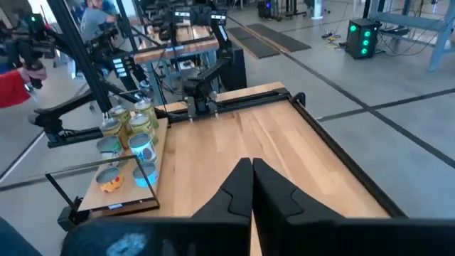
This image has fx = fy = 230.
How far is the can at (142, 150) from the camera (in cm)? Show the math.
Actual size ≈ 8.5 cm
Edges: (137, 135), (147, 162)
Size in pixels = √((147 - 137)² + (162 - 135)²) = 29 px
Distance = focal length × actual size / size in pixels = 230 × 8.5 / 29 = 67.4 cm
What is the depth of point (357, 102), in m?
2.454
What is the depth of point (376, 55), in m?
3.431
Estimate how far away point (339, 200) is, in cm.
54.8
